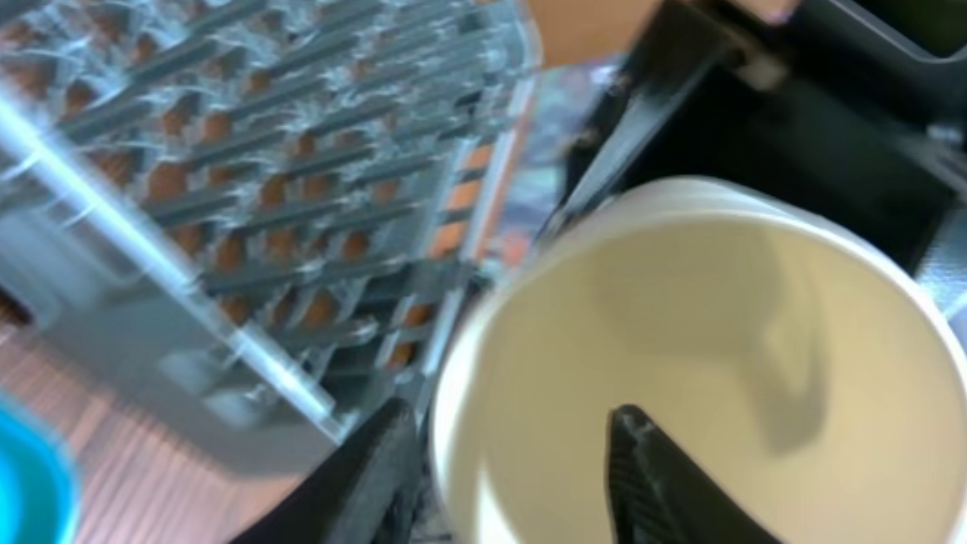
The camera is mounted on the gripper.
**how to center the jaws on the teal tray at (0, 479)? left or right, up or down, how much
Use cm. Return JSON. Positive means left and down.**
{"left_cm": 21.2, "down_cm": 13.1}

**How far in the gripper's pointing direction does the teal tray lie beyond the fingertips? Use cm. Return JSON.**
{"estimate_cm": 9.9}

